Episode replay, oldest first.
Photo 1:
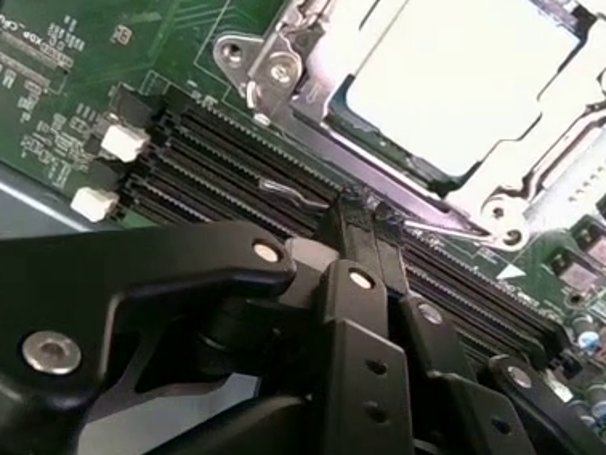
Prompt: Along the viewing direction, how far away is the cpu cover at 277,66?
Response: 16.0cm

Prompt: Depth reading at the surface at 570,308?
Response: 19.7cm

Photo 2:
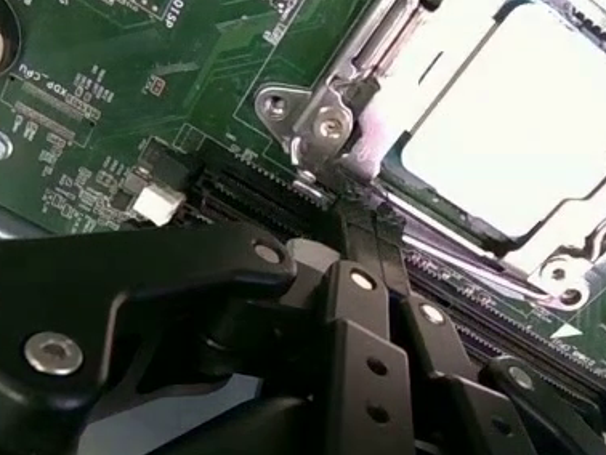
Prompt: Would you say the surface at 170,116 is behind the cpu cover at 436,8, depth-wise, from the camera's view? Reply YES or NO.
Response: YES

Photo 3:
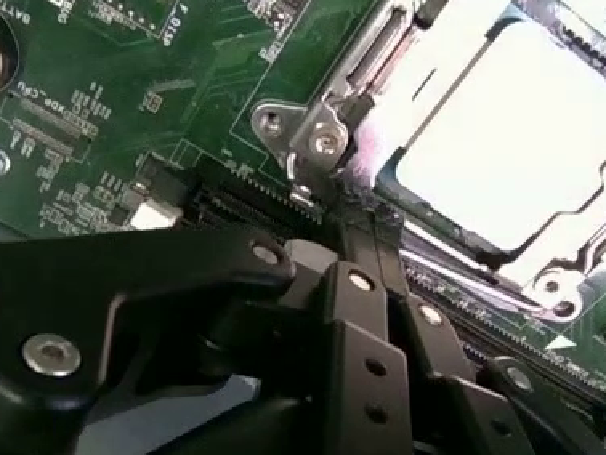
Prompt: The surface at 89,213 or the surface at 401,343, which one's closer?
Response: the surface at 401,343

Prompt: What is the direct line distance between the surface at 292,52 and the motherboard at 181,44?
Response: 2.4cm

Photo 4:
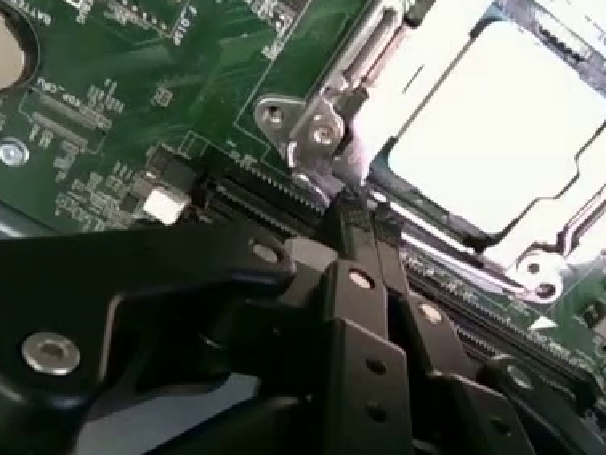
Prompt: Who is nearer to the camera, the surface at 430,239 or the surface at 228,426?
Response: the surface at 228,426

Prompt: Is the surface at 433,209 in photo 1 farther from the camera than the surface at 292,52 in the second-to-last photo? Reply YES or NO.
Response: YES

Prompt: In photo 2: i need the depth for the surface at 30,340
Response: 7.1cm

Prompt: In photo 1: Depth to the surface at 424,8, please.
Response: 14.9cm

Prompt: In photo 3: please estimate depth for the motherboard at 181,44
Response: 14.4cm

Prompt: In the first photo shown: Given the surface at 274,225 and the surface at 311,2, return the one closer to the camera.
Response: the surface at 311,2

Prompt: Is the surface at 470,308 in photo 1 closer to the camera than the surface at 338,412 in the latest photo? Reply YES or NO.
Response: NO

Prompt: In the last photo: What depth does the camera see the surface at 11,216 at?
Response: 17.7cm

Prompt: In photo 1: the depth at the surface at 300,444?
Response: 7.9cm

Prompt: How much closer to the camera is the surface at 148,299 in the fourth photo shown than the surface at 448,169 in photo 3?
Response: 5.6cm

